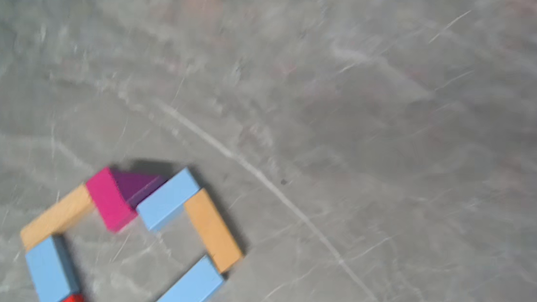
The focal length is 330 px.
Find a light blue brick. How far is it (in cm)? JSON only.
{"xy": [46, 259], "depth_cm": 32.0}
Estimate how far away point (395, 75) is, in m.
0.368
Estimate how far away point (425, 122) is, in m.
0.343
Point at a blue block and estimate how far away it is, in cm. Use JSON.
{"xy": [201, 281], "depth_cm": 29.7}
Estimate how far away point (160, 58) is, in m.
0.415
